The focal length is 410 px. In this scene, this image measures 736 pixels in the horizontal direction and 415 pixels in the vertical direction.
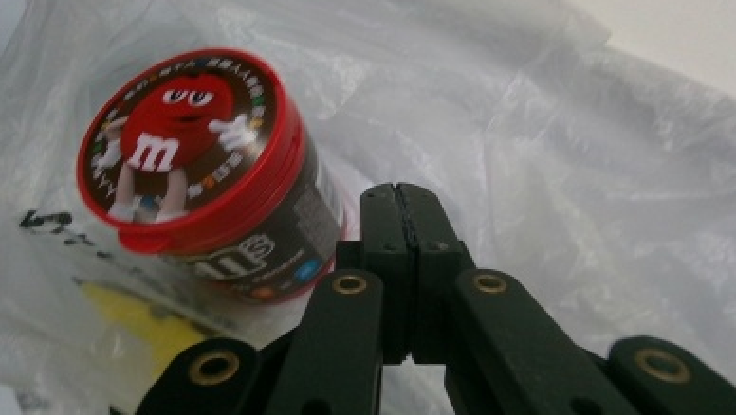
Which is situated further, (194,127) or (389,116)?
(389,116)

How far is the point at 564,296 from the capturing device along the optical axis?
0.147 metres

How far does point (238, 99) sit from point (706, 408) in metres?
0.115

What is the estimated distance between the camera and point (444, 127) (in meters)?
0.189

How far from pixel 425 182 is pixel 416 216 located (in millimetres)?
87

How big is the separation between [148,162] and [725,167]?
20.1 cm

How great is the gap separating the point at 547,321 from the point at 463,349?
0.050ft

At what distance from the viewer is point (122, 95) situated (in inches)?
5.03

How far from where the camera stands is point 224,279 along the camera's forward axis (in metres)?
0.135

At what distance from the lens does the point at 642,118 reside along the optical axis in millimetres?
172

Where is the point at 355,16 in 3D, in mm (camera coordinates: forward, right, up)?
(239, -7, 111)

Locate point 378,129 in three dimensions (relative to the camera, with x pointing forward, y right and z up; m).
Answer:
(0.194, 0.005, 0.037)

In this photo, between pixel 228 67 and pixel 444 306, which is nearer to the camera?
pixel 444 306

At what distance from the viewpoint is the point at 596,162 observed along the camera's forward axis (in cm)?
16.8

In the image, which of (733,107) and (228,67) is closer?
(228,67)

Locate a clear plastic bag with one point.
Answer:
(585, 169)

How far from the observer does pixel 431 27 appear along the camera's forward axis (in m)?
0.221

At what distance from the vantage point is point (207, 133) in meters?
0.110
